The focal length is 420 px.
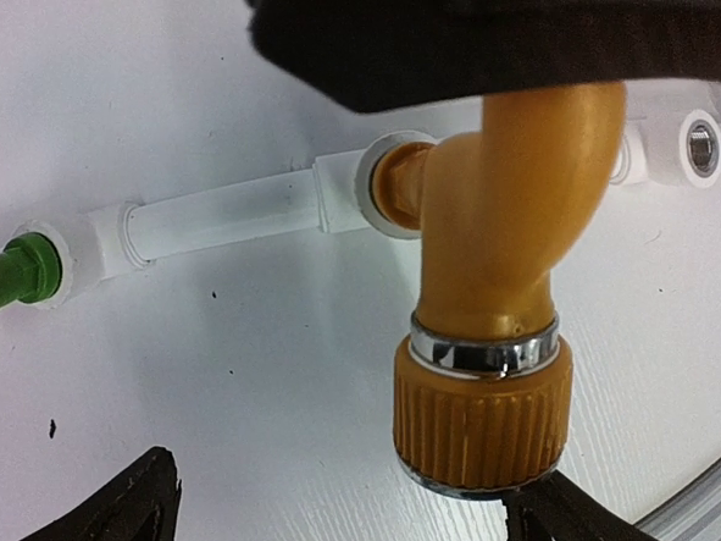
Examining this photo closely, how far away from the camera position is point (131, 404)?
0.584 feet

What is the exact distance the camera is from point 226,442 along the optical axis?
17.7 centimetres

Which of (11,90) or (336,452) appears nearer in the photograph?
(336,452)

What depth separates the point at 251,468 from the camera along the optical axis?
175mm

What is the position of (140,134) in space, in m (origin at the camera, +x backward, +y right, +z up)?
(-0.200, -0.121, 0.075)

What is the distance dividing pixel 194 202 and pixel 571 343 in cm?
19.2

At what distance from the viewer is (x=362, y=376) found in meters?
0.182

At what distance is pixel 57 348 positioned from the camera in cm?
18.1

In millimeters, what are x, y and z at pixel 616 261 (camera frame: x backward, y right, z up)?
(-192, 136, 4)

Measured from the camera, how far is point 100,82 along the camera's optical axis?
0.675ft

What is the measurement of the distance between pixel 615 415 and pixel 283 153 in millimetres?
218

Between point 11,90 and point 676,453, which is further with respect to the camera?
point 11,90

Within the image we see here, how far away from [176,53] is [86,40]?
83 millimetres

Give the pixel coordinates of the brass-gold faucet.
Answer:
(491, 282)

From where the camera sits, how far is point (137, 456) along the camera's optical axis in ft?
0.571

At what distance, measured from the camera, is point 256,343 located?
184 mm

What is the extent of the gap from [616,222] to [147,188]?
25.1cm
